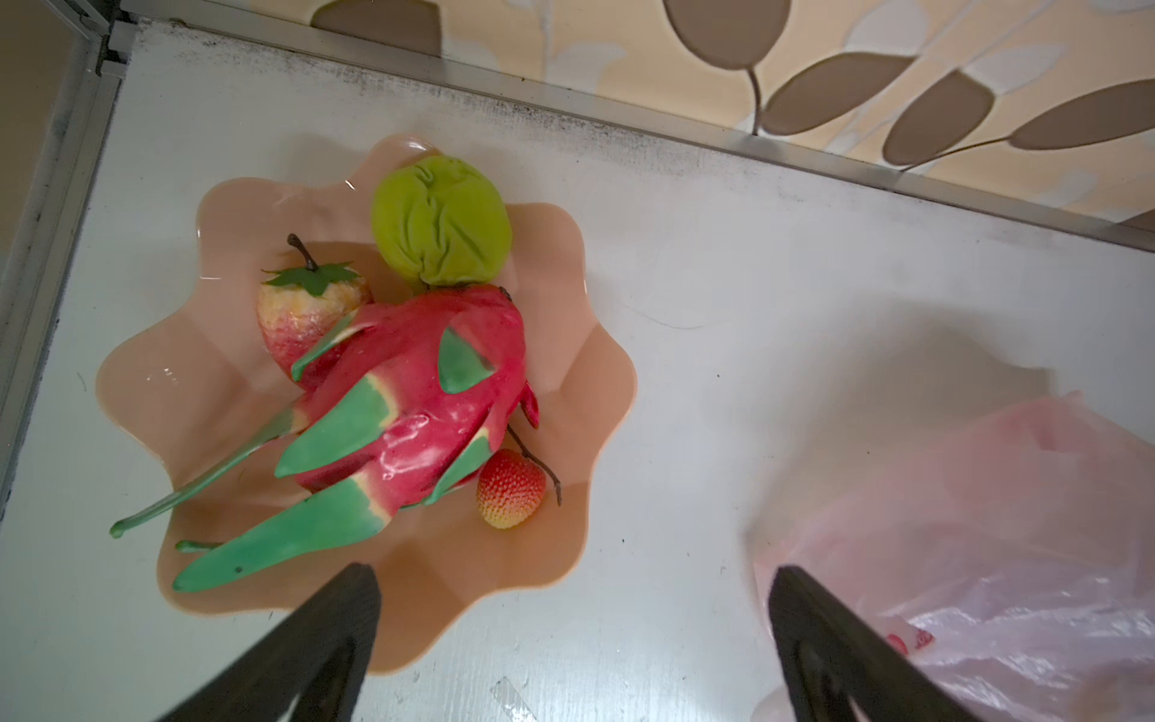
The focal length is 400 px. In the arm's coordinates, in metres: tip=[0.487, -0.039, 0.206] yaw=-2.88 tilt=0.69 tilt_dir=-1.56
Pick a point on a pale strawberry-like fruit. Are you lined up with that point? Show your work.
Pale strawberry-like fruit: pixel (307, 319)
Going straight down, the gripper lands at: (523, 510)
Error right in the picture ≈ -0.110 m
Error up in the picture ≈ 0.091 m
Picture right, in the arm's axes = (cos(yaw), sin(yaw)) = (cos(-2.88), sin(-2.88)) = (-0.966, -0.259)
Picture up, in the arm's axes = (-sin(yaw), cos(yaw)) = (0.259, -0.966)
Move = error right · picture right + error up · picture up = -0.110 · (-0.966, -0.259) + 0.091 · (0.259, -0.966) = (0.130, -0.059) m
New position = tip + move = (0.487, -0.039) + (0.130, -0.059) = (0.617, -0.098) m
Length of the move = √(0.130² + (-0.059)²) = 0.143 m
Lined up (within 0.02 m)? 0.143 ≥ 0.02, so no
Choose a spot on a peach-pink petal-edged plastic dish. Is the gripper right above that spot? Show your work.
Peach-pink petal-edged plastic dish: pixel (157, 388)
Going straight down, the gripper lands at: (523, 510)
Error right in the picture ≈ -0.177 m
Error up in the picture ≈ 0.058 m
Picture right, in the arm's axes = (cos(yaw), sin(yaw)) = (cos(-2.88), sin(-2.88)) = (-0.966, -0.259)
Picture up, in the arm's axes = (-sin(yaw), cos(yaw)) = (0.259, -0.966)
Move = error right · picture right + error up · picture up = -0.177 · (-0.966, -0.259) + 0.058 · (0.259, -0.966) = (0.186, -0.010) m
New position = tip + move = (0.487, -0.039) + (0.186, -0.010) = (0.673, -0.049) m
Length of the move = √(0.186² + (-0.010)²) = 0.186 m
Lined up (within 0.02 m)? 0.186 ≥ 0.02, so no
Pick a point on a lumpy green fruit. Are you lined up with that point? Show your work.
Lumpy green fruit: pixel (441, 218)
Going straight down, the gripper lands at: (523, 510)
Error right in the picture ≈ -0.046 m
Error up in the picture ≈ 0.131 m
Picture right, in the arm's axes = (cos(yaw), sin(yaw)) = (cos(-2.88), sin(-2.88)) = (-0.966, -0.259)
Picture up, in the arm's axes = (-sin(yaw), cos(yaw)) = (0.259, -0.966)
Move = error right · picture right + error up · picture up = -0.046 · (-0.966, -0.259) + 0.131 · (0.259, -0.966) = (0.078, -0.115) m
New position = tip + move = (0.487, -0.039) + (0.078, -0.115) = (0.565, -0.154) m
Length of the move = √(0.078² + (-0.115)²) = 0.139 m
Lined up (within 0.02 m)? 0.139 ≥ 0.02, so no
